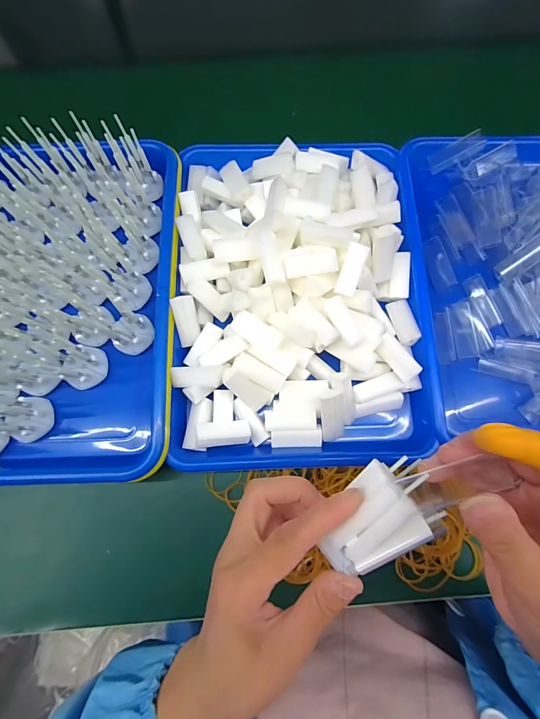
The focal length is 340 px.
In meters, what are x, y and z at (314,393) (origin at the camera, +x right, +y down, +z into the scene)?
(0.041, 0.031, 0.310)

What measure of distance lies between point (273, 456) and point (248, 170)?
0.293m

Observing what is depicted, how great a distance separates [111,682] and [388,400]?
0.289 m

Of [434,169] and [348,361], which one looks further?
[434,169]

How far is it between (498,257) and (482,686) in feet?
1.164

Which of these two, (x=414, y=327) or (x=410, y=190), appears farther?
(x=410, y=190)

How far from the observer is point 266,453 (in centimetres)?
31.0

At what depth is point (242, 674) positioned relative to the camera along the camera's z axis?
173 mm

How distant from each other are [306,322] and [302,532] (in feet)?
0.580

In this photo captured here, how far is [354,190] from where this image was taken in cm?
35.4

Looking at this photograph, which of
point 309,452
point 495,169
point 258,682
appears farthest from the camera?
point 495,169

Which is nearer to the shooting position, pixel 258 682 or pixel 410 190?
pixel 258 682

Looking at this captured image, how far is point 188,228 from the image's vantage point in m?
0.335

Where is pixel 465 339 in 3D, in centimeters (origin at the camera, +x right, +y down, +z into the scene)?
(19.2, -2.0, 33.0)

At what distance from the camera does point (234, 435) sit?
11.88 inches

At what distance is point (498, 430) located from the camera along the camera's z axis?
156 millimetres

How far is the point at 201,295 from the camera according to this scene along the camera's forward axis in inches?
12.79

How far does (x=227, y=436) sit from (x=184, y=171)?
0.276 meters

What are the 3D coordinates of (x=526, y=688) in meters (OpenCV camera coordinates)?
(0.165, 0.211, 0.211)

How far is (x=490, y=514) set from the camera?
0.512ft

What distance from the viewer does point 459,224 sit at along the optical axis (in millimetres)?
350

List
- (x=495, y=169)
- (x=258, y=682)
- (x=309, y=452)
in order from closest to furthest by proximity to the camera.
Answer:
(x=258, y=682) → (x=309, y=452) → (x=495, y=169)

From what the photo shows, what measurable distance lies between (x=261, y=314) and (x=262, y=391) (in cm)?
6.9
